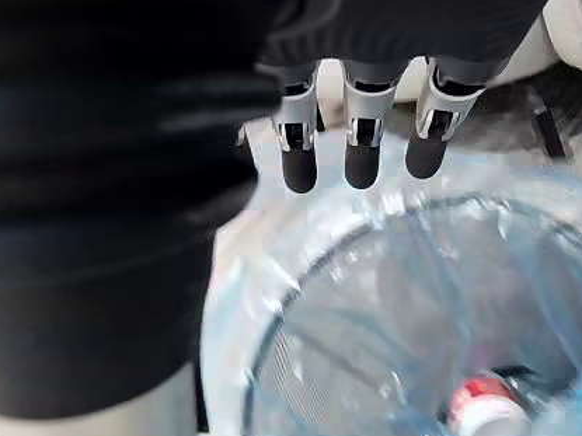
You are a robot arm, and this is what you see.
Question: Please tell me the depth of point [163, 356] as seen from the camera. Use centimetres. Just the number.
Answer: 6.4

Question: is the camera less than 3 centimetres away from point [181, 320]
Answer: no

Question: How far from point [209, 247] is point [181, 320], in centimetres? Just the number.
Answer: 1.1

